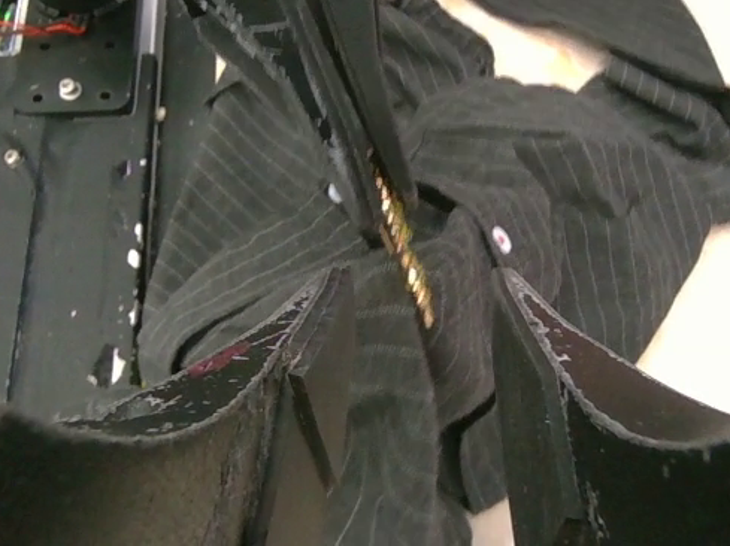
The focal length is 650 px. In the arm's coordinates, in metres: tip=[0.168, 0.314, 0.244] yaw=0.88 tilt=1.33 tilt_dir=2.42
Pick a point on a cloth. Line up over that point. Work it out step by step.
Cloth: pixel (581, 184)
Where the gripper would land: (402, 323)
Offset right in the image ~ 0.103 m
Offset up in the image ~ 0.109 m
Image right, in the arm's axes = (cos(yaw), sin(yaw)) = (cos(0.88), sin(0.88)) = (0.637, 0.771)
Image up, in the arm's axes = (-sin(yaw), cos(yaw)) = (-0.771, 0.637)
Move = offset right * image right + offset up * image up = 0.103 * (0.637, 0.771) + 0.109 * (-0.771, 0.637) = (-0.018, 0.149) m
New position = tip + move = (0.168, 0.314) + (-0.018, 0.149) = (0.150, 0.463) m
Length of the move = sqrt((-0.018)**2 + 0.149**2) = 0.150 m
Already lined up (within 0.02 m)? 0.150 >= 0.02, so no
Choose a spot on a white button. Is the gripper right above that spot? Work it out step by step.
White button: pixel (502, 240)
Where the gripper would land: (402, 323)
Offset right in the image ~ 0.047 m
Offset up in the image ~ 0.056 m
Image right, in the arm's axes = (cos(yaw), sin(yaw)) = (cos(0.88), sin(0.88)) = (0.637, 0.771)
Image up, in the arm's axes = (-sin(yaw), cos(yaw)) = (-0.771, 0.637)
Move = offset right * image right + offset up * image up = 0.047 * (0.637, 0.771) + 0.056 * (-0.771, 0.637) = (-0.013, 0.072) m
New position = tip + move = (0.168, 0.314) + (-0.013, 0.072) = (0.155, 0.386) m
Length of the move = sqrt((-0.013)**2 + 0.072**2) = 0.073 m
Lined up (within 0.02 m)? 0.073 >= 0.02, so no
